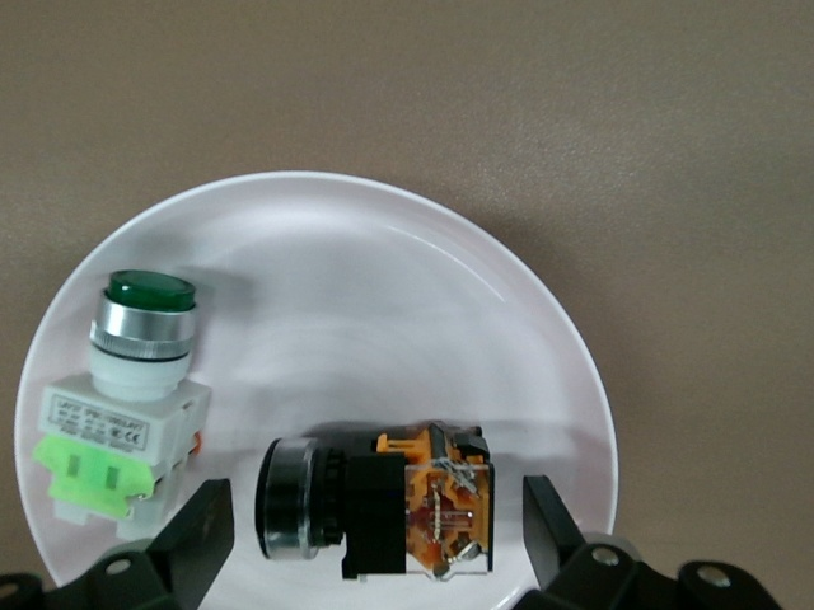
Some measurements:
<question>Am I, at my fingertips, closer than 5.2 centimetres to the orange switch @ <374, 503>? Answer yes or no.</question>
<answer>yes</answer>
